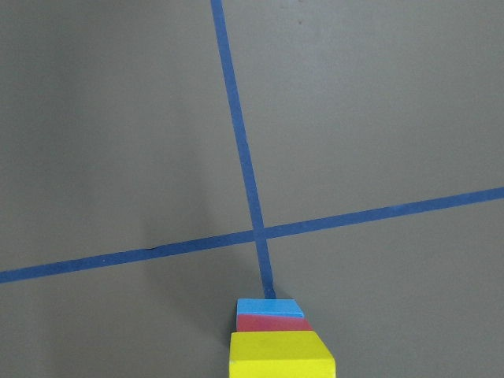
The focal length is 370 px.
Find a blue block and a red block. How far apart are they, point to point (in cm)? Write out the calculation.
Blue block: at (276, 307), depth ≈ 28.9 cm
Red block: at (247, 323), depth ≈ 25.2 cm
Difference in the image plane ≈ 2.2 cm
Depth difference = 28.9 − 25.2 = 3.7 cm
Total distance = √(difference in the image plane² + depth difference²) = √(2.2² + 3.7²) = 4.3 cm
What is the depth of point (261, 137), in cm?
32.7
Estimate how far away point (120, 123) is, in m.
0.323
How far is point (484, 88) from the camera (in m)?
0.336
